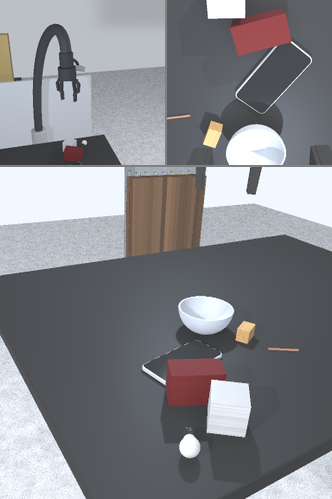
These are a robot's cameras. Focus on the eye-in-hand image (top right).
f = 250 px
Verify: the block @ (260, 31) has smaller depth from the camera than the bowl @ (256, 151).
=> yep
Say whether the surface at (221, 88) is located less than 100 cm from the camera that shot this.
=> yep
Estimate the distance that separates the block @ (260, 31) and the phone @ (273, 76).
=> about 107 mm
